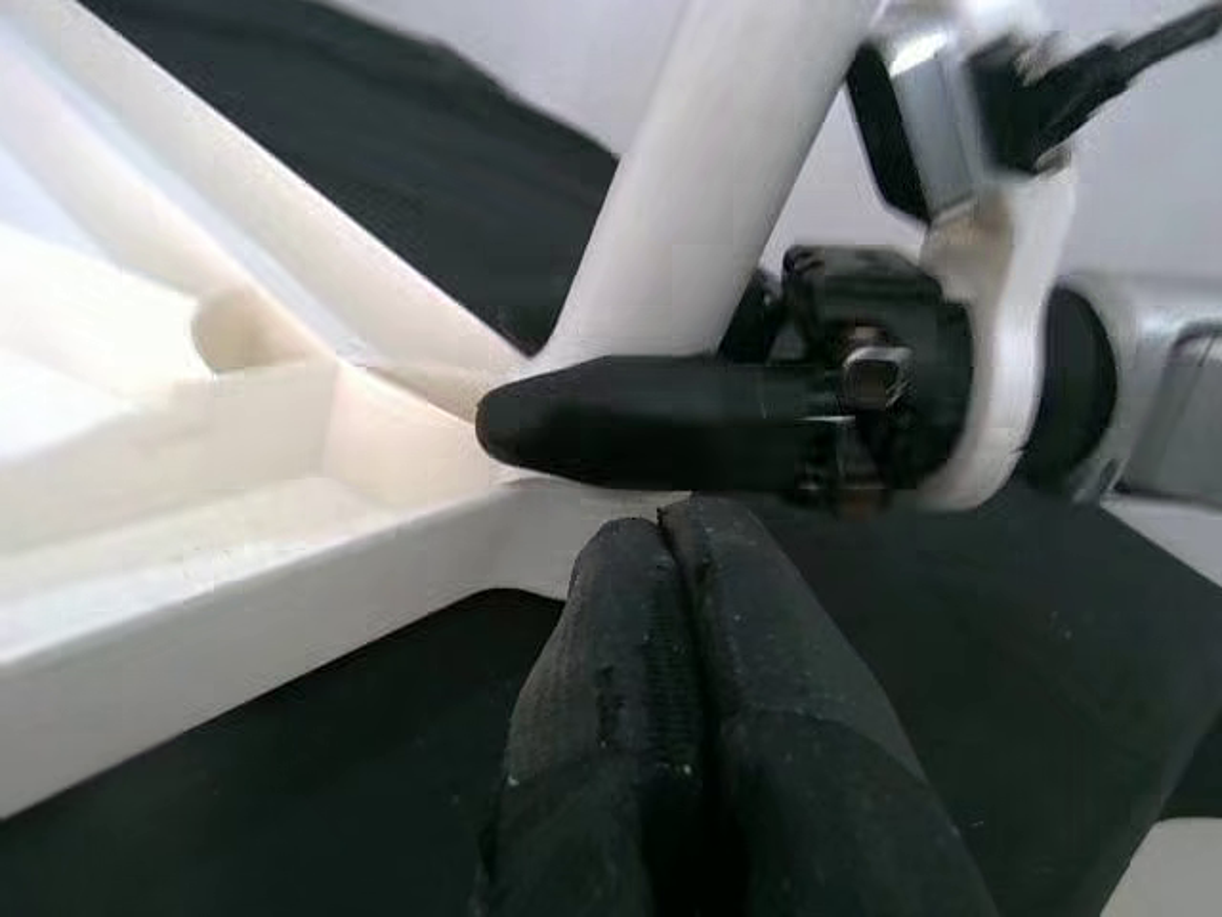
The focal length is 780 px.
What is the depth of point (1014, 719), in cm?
27.9
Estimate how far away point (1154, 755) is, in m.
0.290
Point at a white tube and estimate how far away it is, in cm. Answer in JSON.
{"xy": [757, 67], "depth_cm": 16.0}
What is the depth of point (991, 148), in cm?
15.8
